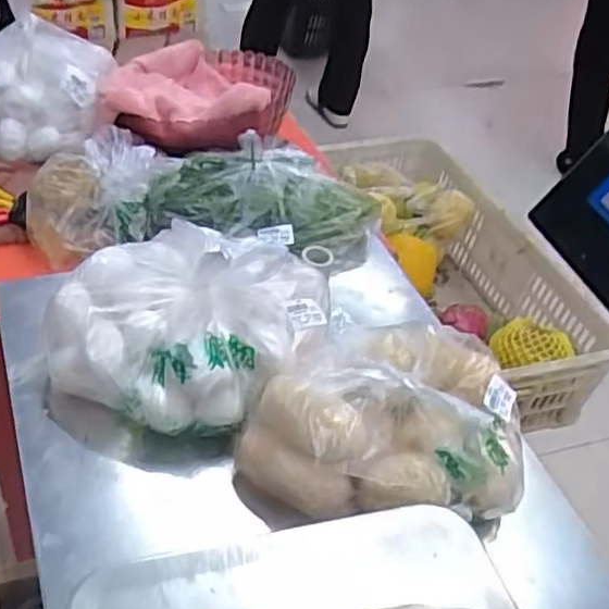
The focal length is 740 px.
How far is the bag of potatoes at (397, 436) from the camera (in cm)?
62.7
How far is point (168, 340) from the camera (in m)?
0.645
